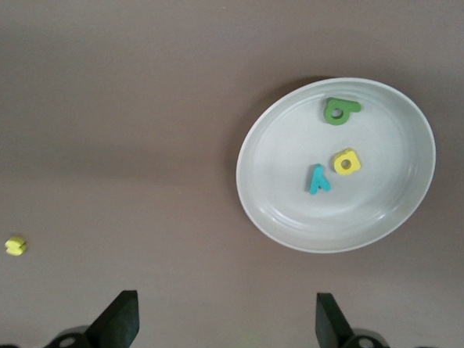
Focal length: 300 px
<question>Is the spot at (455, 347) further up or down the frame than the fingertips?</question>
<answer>Down</answer>
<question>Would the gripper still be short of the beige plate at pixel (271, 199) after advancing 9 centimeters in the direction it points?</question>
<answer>Yep</answer>
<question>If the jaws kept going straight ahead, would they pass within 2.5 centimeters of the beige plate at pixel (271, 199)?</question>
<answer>Nope</answer>
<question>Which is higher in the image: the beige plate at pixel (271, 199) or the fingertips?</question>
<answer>The beige plate at pixel (271, 199)</answer>
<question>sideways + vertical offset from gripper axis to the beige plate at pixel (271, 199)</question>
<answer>3.7 centimeters right; 2.6 centimeters up</answer>
